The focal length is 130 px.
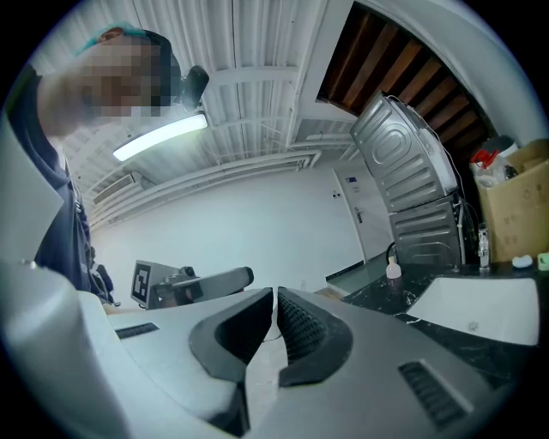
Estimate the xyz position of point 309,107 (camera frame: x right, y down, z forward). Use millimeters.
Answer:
(437, -1440, 1268)

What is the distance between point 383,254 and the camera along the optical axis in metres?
2.316

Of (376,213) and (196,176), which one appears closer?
(196,176)

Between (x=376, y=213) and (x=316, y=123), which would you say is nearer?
(x=316, y=123)

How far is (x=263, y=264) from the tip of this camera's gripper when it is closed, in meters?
2.102

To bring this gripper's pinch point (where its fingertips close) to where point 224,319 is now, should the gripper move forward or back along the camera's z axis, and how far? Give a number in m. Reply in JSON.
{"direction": "back", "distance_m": 0.048}

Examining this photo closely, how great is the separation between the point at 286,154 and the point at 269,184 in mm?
624

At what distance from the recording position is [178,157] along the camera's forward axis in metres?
1.641

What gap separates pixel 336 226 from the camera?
2326mm

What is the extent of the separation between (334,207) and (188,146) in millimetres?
2735

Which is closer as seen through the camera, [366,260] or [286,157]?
[286,157]

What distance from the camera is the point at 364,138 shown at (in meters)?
0.836

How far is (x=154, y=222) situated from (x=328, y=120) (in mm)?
3732

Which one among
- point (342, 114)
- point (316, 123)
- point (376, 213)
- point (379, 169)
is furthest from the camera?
point (376, 213)

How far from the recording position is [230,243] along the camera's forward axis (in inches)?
83.19

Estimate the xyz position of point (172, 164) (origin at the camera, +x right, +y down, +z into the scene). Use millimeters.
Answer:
(-1672, -971, 1707)

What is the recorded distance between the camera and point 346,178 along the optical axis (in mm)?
2547

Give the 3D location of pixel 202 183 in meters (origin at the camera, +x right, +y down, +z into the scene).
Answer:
(-1.323, -0.725, 2.171)

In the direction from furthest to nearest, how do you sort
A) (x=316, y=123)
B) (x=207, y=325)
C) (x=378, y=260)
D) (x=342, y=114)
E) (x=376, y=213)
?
(x=376, y=213) > (x=378, y=260) > (x=316, y=123) > (x=342, y=114) > (x=207, y=325)

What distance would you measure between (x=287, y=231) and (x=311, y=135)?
1.623m

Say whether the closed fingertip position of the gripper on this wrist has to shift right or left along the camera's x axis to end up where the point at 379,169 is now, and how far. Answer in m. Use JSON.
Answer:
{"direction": "right", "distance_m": 0.845}

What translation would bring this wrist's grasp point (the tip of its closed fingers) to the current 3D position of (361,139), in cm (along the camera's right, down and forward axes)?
(75.6, -77.0, 76.4)

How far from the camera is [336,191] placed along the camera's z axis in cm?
246.1

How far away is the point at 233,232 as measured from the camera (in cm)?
214.9

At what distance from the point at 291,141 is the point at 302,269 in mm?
2117

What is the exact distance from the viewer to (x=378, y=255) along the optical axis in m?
2.328

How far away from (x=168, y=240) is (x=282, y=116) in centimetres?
281.9
